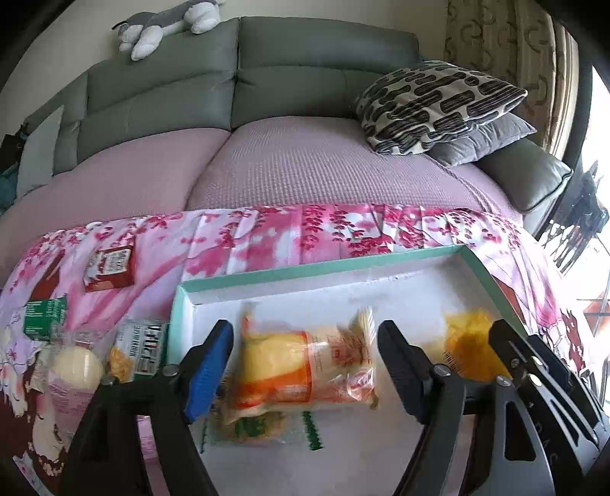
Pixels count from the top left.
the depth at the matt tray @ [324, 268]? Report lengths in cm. Maybe 19.8 centimetres.
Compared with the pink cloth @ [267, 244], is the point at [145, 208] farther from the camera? yes
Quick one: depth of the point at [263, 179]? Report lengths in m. 0.359 metres or so.
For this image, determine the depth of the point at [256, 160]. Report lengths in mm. It's 406 millimetres away.
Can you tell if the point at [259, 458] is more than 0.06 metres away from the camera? yes
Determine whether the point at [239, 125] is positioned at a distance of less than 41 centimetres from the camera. no
